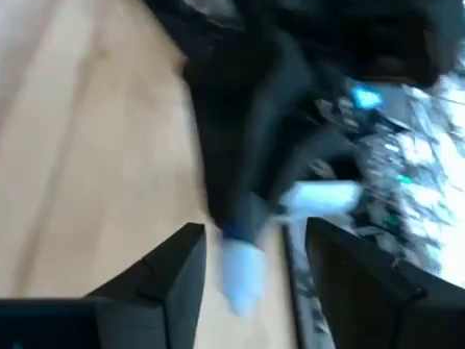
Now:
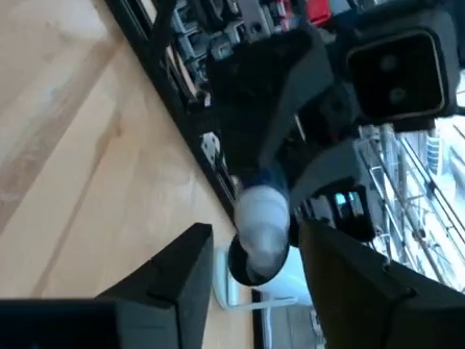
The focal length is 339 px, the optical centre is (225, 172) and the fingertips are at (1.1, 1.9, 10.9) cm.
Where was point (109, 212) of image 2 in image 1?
[105, 144]
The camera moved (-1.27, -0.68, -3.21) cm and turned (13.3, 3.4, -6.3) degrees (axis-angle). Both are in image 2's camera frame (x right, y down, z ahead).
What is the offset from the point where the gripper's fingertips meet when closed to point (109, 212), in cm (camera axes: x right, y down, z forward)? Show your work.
In image 1: (105, 144)
Lens distortion: small
With the camera's turn undone = (105, 144) rotated by (-13.3, -3.4, 6.3) degrees = (81, 209)
Shift in x = 81 - 109 = -28 px
Pixels from centre = 81 - 225 = -144 px
Depth = (focal length * move right - pixels from centre * move ahead) / shift = (339 * (-1.27) - (-144) * (-3.21)) / (-28) = (-430.53 - 462.24) / (-28) = -892.77 / (-28) = 31.9 cm
Right of the camera = (x - centre x) * depth / focal length = (109 - 225) * 31.9 / 339 = -10.9 cm
Down from the camera = (y - centre y) * depth / focal length = (212 - 172) * 31.9 / 339 = 3.8 cm
Offset = (right, down, depth) - fingertips = (-10.9, 3.8, 31.9) - (1.1, 1.9, 10.9) = (-12.0, 1.9, 21.0) cm
If I closed now, would that point be between the fingertips? no
